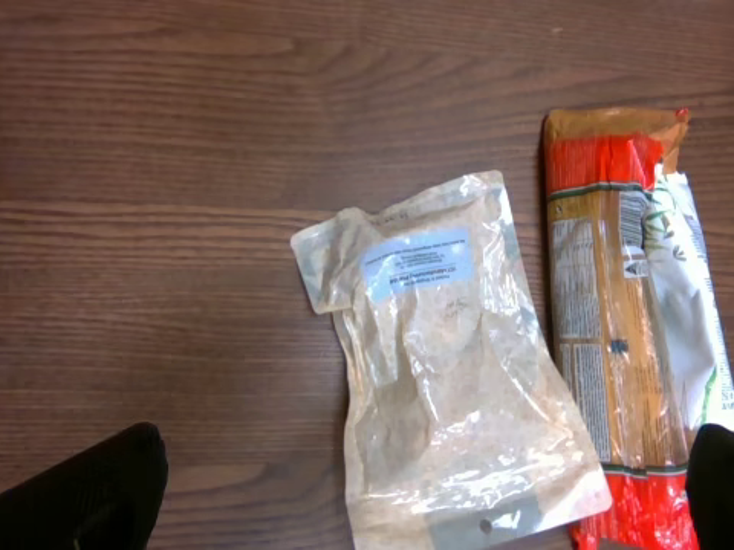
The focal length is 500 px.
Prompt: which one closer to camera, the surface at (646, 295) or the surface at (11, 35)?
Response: the surface at (646, 295)

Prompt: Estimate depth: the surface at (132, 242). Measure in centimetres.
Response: 32.7 centimetres

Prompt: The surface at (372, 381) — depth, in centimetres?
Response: 30.9 centimetres

